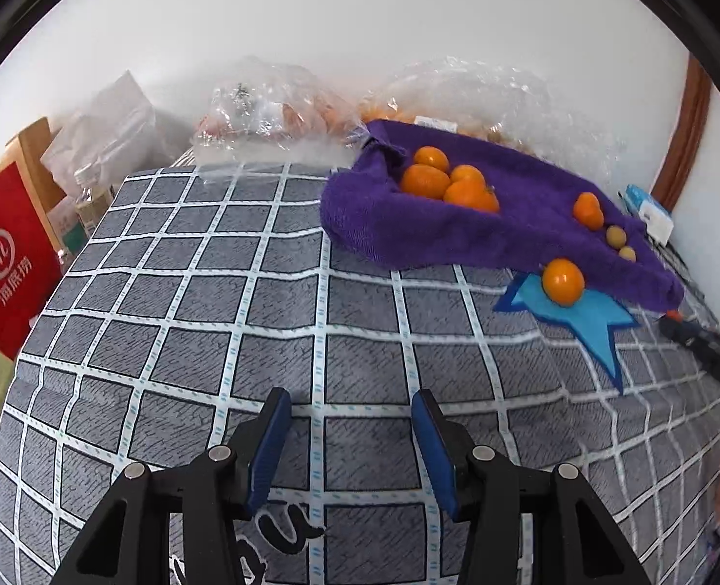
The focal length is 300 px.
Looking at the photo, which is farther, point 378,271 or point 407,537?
point 378,271

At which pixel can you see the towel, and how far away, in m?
[454, 225], 0.170 m

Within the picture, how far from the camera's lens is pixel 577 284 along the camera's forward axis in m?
0.164

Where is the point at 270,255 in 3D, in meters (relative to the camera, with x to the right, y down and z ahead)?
(-0.055, -0.023, 0.177)

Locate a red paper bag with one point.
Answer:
(6,254)

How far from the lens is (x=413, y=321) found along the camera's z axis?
0.153m

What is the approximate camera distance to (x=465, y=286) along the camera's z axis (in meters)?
0.176

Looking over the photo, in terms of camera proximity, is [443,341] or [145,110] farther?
[145,110]

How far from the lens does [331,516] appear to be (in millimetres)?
82

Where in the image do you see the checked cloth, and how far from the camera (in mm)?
(210, 298), 148 mm

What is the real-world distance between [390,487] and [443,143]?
0.338 m

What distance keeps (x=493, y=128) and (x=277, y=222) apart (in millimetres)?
373

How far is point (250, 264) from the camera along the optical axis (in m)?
0.169

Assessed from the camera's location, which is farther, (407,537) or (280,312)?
(280,312)

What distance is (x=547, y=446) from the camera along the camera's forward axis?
0.106 m

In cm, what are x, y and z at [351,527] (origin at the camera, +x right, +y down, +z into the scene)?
(-0.2, 8.0, 8.0)

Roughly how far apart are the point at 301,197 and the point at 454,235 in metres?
0.121

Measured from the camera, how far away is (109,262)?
157 mm

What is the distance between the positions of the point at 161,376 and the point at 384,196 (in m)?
0.144

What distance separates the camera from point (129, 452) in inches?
3.22
